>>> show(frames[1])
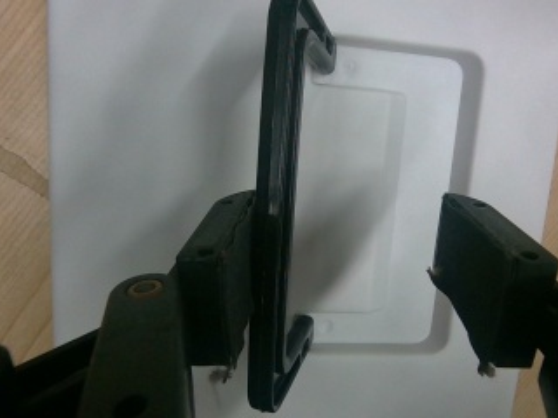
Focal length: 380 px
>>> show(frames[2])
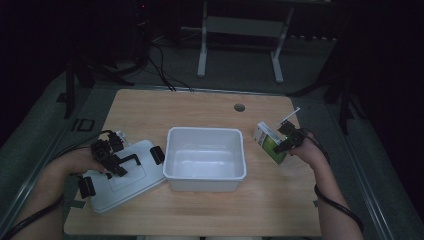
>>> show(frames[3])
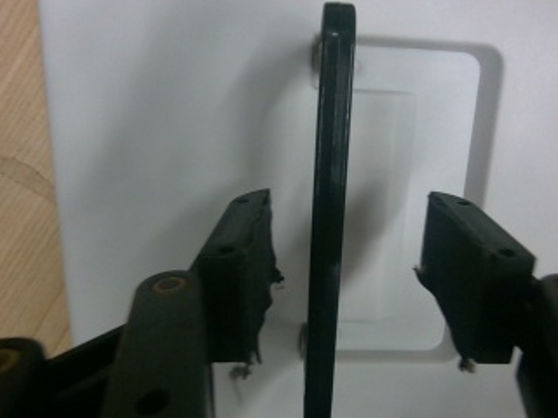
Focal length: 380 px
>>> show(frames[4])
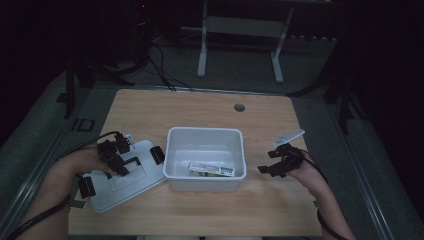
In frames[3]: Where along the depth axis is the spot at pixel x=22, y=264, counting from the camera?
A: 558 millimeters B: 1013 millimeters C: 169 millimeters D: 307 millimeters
C
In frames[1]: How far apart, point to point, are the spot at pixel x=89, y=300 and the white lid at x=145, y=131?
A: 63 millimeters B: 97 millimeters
A
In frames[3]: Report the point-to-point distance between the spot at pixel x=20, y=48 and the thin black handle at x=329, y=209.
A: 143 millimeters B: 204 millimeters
A
